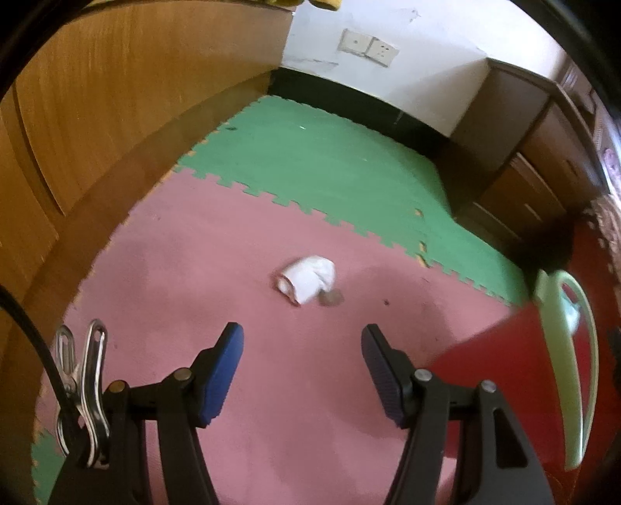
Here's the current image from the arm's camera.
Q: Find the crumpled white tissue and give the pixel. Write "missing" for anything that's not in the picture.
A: (306, 279)
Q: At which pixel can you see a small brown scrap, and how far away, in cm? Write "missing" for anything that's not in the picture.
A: (330, 298), 33.3 cm
